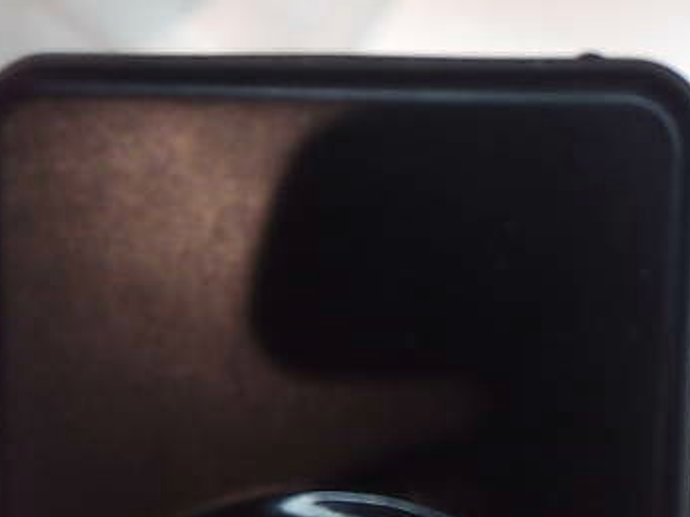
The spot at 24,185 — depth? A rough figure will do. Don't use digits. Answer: Nine centimetres.
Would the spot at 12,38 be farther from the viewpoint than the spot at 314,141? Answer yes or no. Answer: Yes.
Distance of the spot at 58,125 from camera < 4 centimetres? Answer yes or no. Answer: No.
